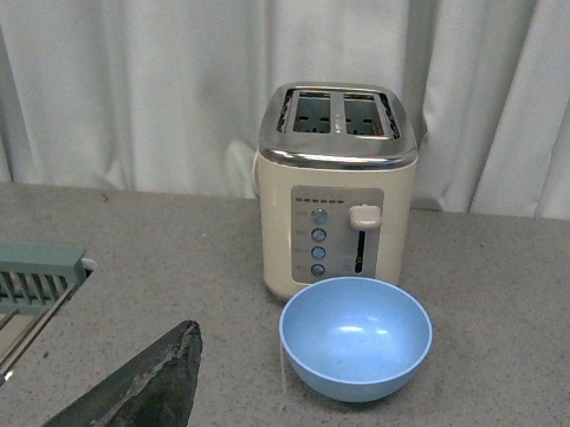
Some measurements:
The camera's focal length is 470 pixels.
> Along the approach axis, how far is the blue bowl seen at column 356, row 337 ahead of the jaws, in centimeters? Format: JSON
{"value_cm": 29.2}
